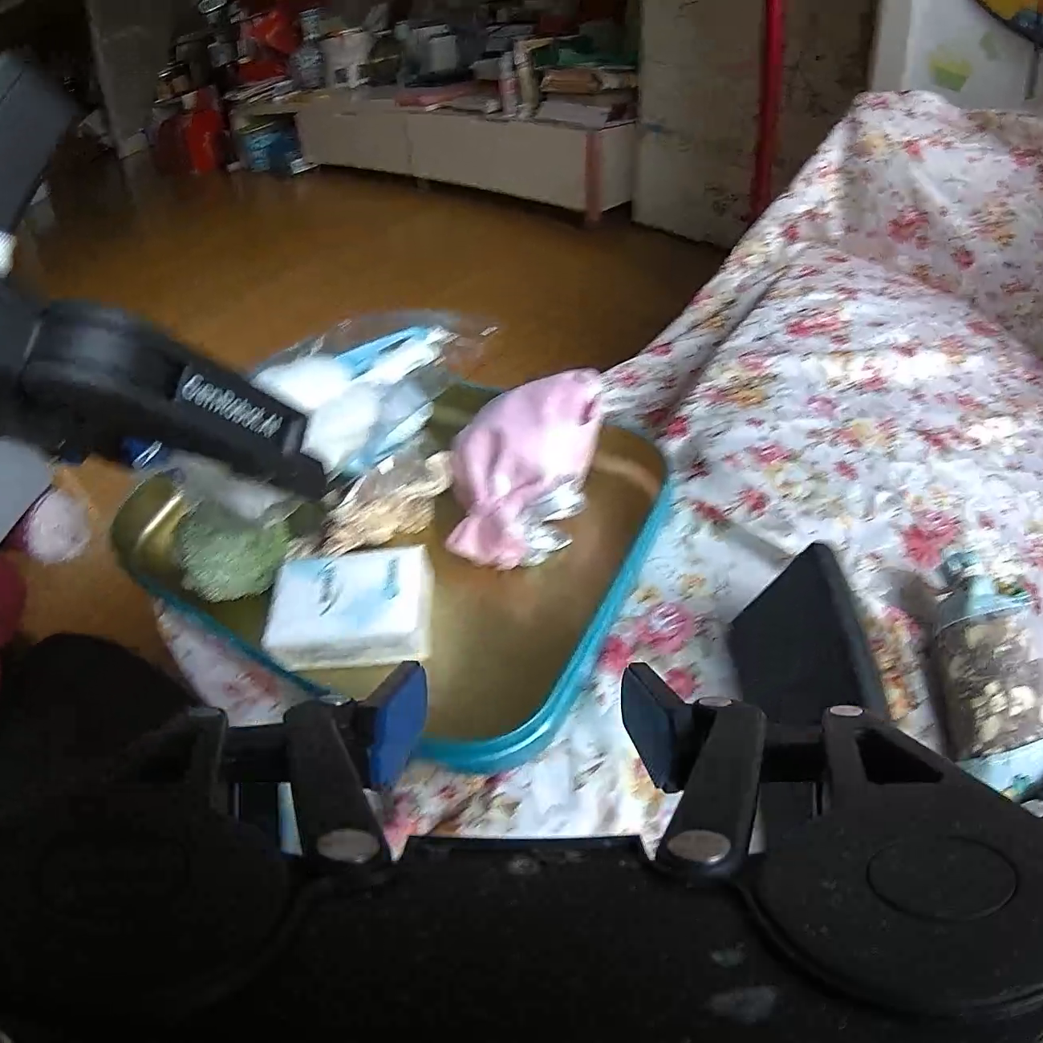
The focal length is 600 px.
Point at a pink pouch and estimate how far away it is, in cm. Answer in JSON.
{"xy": [527, 450], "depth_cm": 28.8}
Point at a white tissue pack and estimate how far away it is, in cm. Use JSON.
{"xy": [349, 610], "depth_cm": 26.3}
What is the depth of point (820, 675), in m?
0.198
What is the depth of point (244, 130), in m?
2.157
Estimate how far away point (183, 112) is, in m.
2.559
